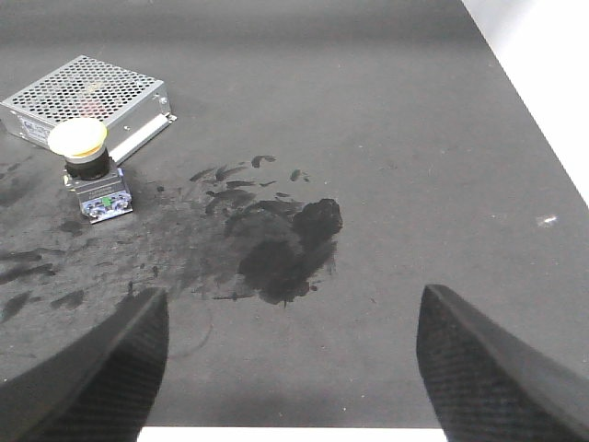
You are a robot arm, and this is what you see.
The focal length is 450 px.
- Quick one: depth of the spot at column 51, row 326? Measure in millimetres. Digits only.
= 302
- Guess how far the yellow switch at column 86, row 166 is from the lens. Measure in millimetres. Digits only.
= 327
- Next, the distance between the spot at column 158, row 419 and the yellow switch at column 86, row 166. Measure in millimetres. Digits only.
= 179
